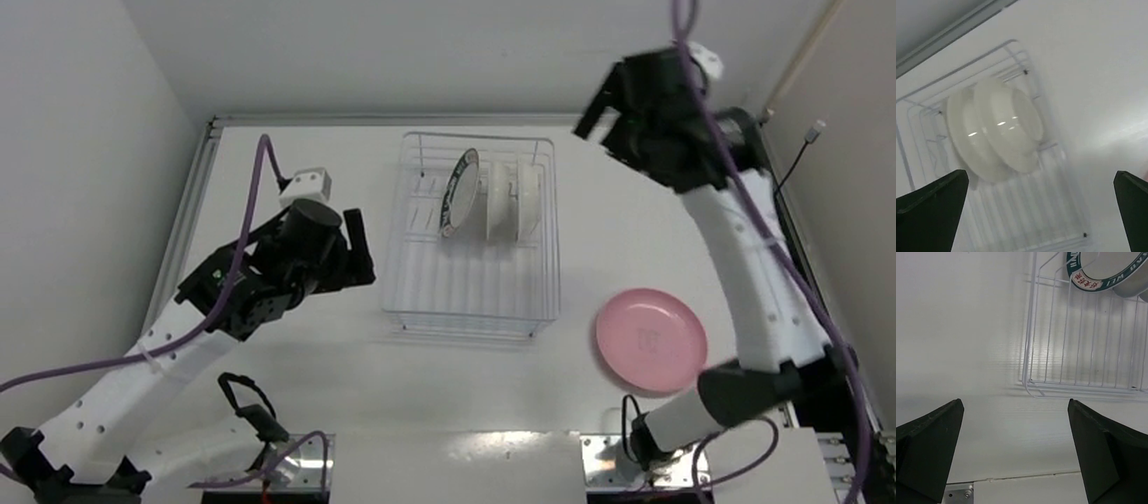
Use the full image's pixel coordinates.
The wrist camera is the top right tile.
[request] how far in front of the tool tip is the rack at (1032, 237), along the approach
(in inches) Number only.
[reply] 4
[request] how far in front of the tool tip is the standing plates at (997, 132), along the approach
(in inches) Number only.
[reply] 7
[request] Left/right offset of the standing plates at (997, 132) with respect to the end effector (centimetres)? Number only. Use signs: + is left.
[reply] 6
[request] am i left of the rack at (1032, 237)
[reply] no
